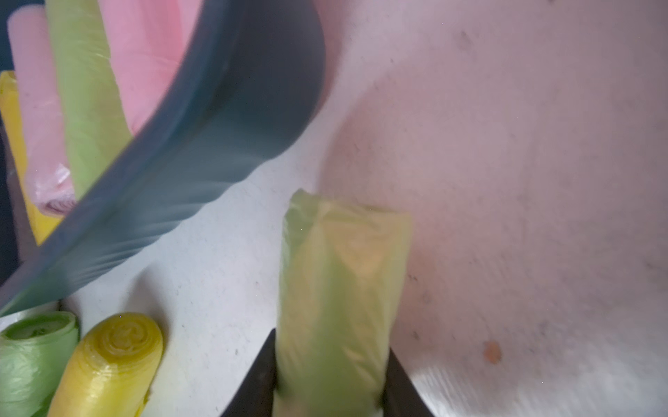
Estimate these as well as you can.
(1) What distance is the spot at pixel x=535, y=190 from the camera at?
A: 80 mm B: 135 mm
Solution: A
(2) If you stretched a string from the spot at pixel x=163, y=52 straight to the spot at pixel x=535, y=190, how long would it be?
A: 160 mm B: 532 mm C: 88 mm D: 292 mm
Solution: A
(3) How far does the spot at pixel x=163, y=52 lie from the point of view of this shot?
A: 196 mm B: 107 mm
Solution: B
